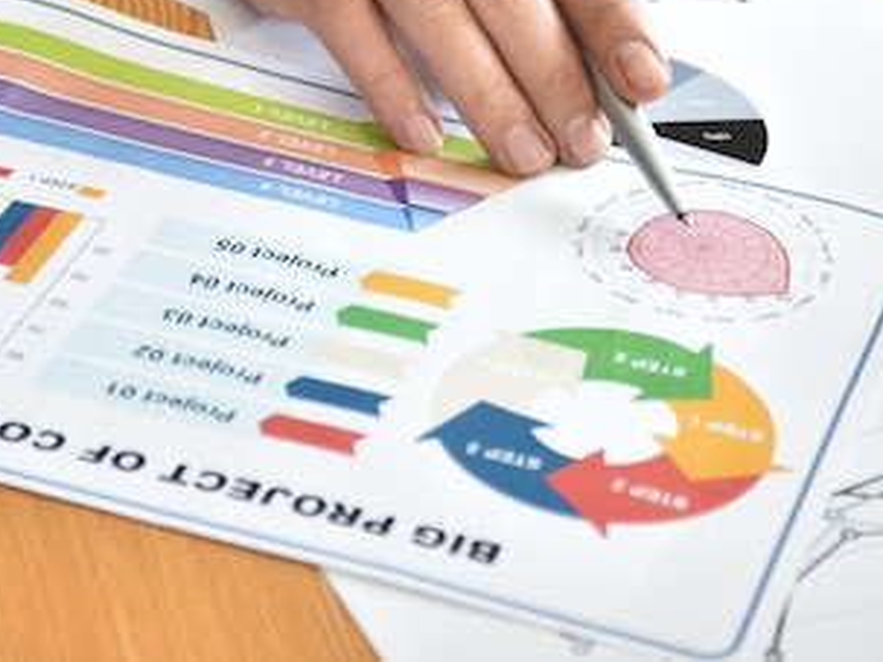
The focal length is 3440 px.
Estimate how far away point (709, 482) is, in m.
0.858
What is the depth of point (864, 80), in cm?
101.4
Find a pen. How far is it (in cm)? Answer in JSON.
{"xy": [636, 141], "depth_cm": 96.5}
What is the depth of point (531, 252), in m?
0.930
